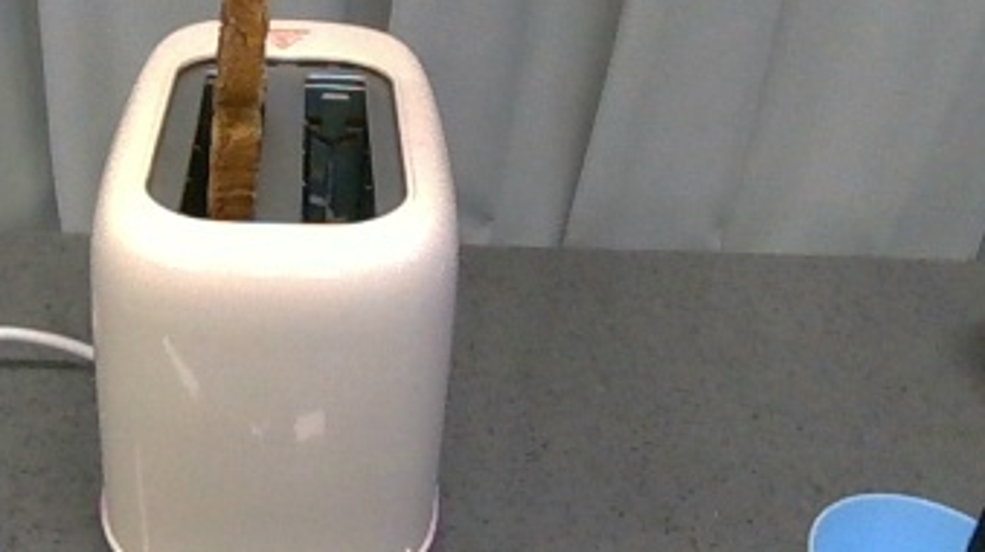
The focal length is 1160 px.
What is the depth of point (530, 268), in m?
0.691
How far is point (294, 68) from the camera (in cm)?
50.1
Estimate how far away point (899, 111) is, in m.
0.663
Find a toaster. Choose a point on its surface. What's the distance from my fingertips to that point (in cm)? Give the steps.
Where the fingertips would meet: pixel (479, 538), depth ~ 10.2 cm
Toaster: pixel (277, 347), depth ~ 38.0 cm
Ahead = object depth - fingertip depth = 38.0 - 10.2 = 27.8 cm
Right of the fingertips ~ -3.8 cm
Down from the fingertips ~ -1.2 cm
Straight-line distance = sqrt(ahead**2 + right**2 + down**2) = sqrt(27.8**2 + (-3.8)**2 + (-1.2)**2) = 28.1 cm
